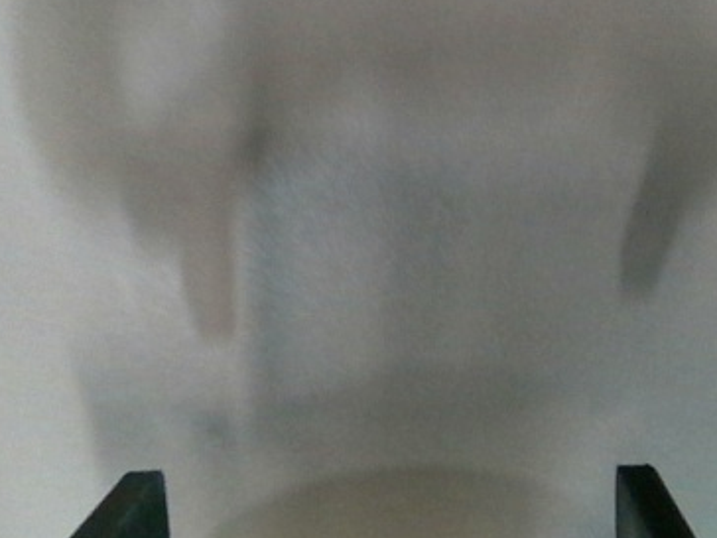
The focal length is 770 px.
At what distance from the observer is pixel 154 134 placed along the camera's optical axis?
0.148 metres

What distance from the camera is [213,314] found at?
0.567 ft

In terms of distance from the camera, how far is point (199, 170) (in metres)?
0.152

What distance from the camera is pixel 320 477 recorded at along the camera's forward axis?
204 mm

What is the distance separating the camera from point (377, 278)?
167 mm

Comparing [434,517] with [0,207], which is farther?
[434,517]

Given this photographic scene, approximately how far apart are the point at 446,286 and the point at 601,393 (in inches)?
2.07

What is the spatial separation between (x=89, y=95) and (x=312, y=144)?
0.135 feet

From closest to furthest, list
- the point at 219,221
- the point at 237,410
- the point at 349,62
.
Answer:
the point at 349,62
the point at 219,221
the point at 237,410

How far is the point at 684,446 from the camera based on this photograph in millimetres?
198

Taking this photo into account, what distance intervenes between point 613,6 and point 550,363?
87mm

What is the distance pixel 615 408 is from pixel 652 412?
1.0 centimetres

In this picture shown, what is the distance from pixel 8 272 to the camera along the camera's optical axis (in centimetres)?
16.6

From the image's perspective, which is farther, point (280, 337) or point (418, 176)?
point (280, 337)

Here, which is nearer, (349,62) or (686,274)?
(349,62)

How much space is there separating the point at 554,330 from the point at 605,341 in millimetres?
13

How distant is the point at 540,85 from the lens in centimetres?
14.0

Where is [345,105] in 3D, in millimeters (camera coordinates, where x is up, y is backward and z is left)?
(31, -144, 2)

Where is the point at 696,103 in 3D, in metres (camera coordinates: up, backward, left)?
(0.032, -0.142, -0.066)

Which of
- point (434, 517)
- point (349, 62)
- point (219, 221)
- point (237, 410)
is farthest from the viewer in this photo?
point (434, 517)

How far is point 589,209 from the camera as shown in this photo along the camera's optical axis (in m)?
0.156

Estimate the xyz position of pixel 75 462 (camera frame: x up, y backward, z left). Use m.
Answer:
(-0.047, -0.200, 0.068)
